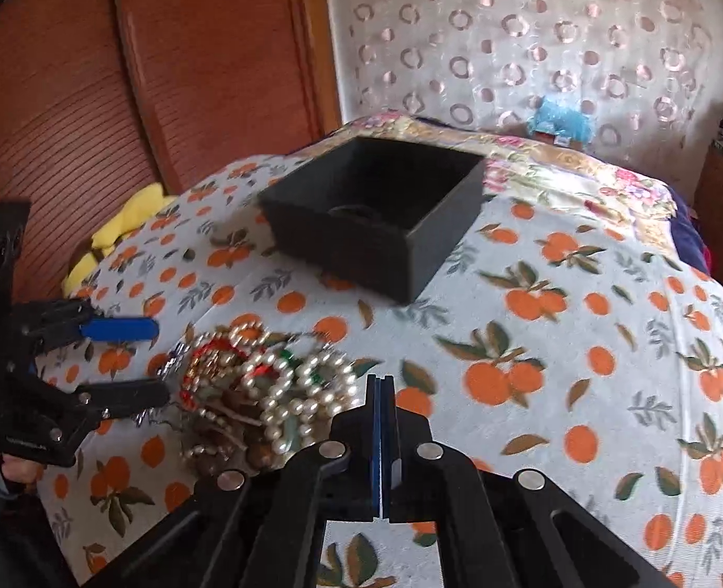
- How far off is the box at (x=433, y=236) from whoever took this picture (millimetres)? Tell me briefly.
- The camera is separated from the box at (x=433, y=236) by 187 mm.
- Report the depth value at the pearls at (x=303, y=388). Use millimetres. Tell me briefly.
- From where the picture was taken, the pearls at (x=303, y=388) is about 161 mm away.
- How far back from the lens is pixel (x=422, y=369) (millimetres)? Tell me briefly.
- The camera sees pixel (x=422, y=369) at a depth of 170 mm.
